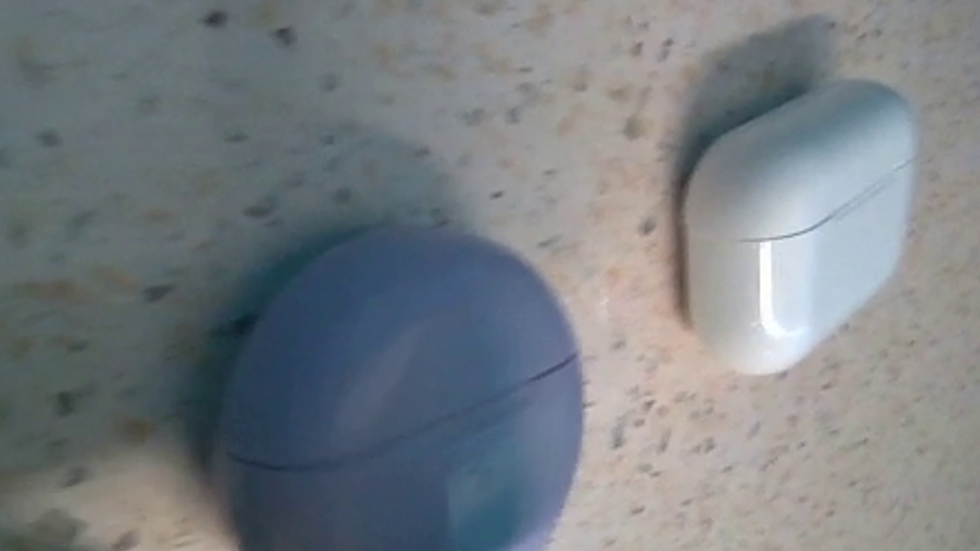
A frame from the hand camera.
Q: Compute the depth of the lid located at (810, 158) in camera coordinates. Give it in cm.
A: 13.7 cm.
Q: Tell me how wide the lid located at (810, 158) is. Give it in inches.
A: 0.8 in.
